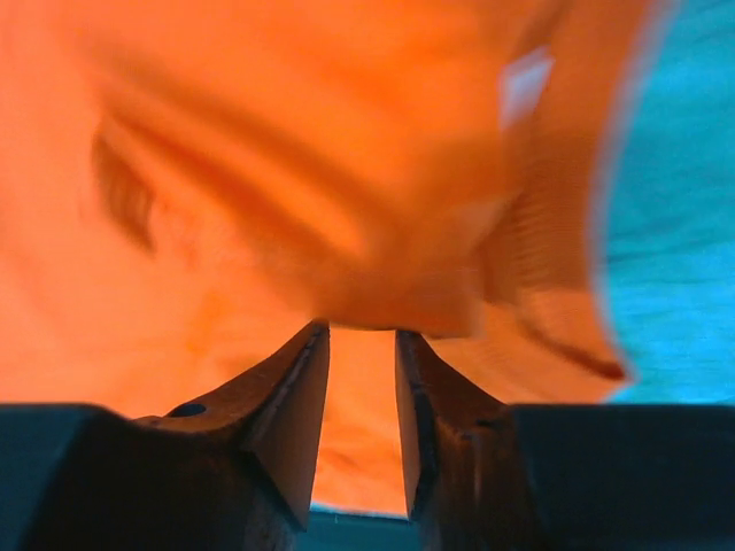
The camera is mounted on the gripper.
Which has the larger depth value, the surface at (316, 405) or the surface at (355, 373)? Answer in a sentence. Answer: Between the surface at (355, 373) and the surface at (316, 405), the one that lies farther from the camera is the surface at (355, 373).
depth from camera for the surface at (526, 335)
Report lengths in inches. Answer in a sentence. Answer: In camera coordinates, the surface at (526, 335) has a depth of 6.8 inches.
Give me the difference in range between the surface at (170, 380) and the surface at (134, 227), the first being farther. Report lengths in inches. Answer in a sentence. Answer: Relative to the surface at (134, 227), the surface at (170, 380) is further back by 1.6 inches.
